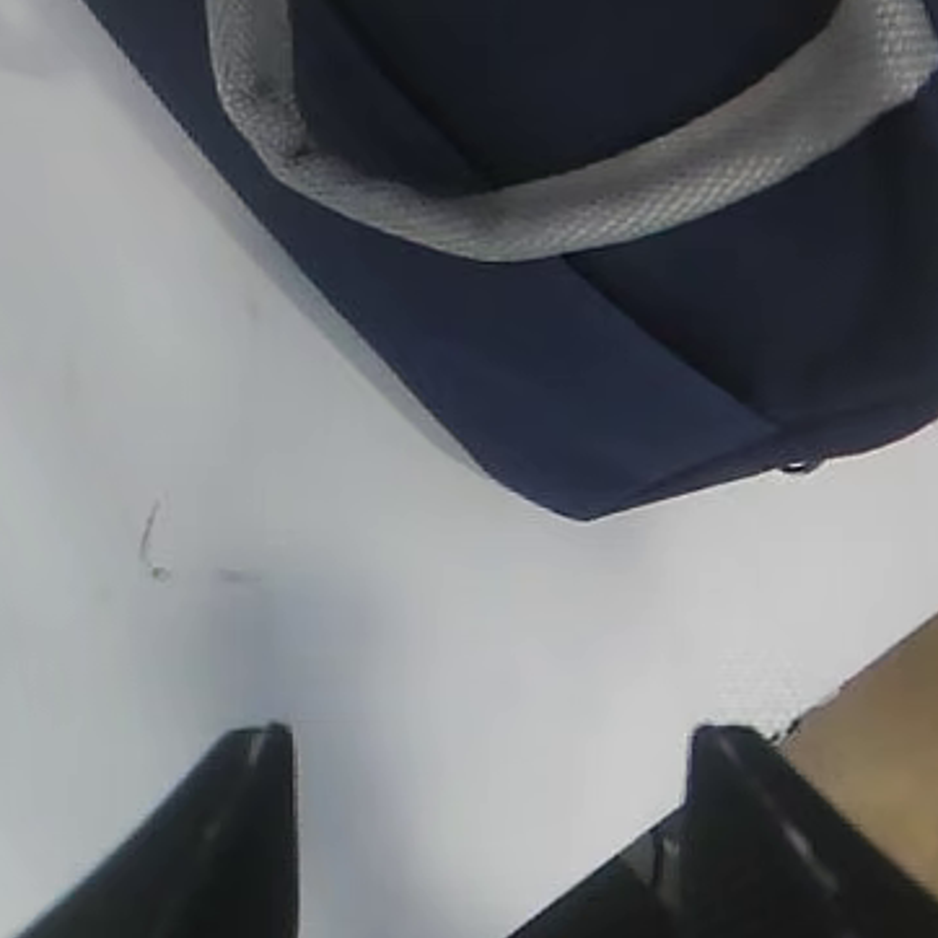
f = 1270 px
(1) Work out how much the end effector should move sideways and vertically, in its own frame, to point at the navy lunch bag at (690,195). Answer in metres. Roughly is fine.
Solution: To center the navy lunch bag at (690,195) on the tool axis, the gripper moves 0.04 m to the right and 0.04 m up.
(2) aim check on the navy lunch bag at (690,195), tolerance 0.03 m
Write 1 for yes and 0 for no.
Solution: 0
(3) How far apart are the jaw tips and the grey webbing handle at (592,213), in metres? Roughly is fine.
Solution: 0.14 m in a straight line.
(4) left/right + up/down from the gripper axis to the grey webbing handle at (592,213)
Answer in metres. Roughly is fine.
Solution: Shift 0.02 m to the right and 0.04 m up.
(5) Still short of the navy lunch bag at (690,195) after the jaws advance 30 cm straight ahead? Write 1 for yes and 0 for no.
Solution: 0
